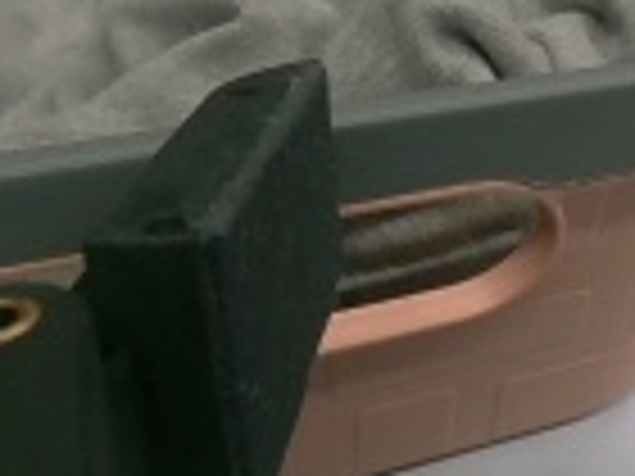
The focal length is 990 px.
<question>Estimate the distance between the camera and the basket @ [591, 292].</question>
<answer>5.9 inches.</answer>
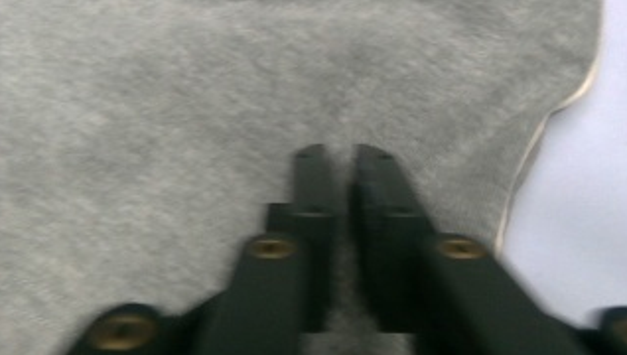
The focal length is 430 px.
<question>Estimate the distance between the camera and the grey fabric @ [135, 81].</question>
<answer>4.2 inches.</answer>
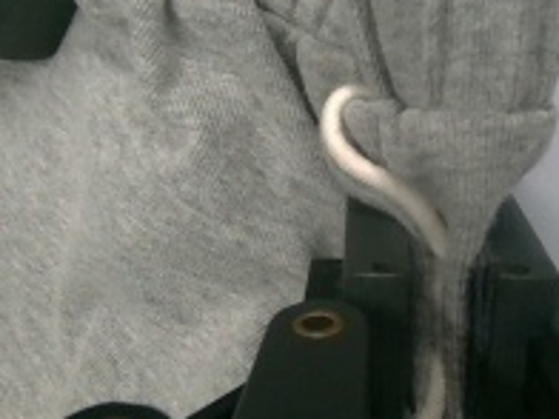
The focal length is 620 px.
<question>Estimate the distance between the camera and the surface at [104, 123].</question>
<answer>6.2 inches.</answer>
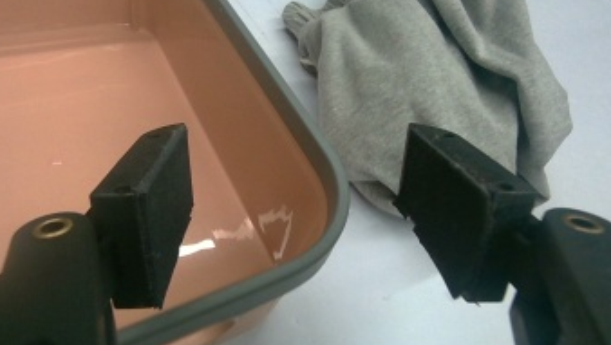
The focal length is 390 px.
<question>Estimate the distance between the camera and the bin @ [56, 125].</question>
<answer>8.9 inches.</answer>
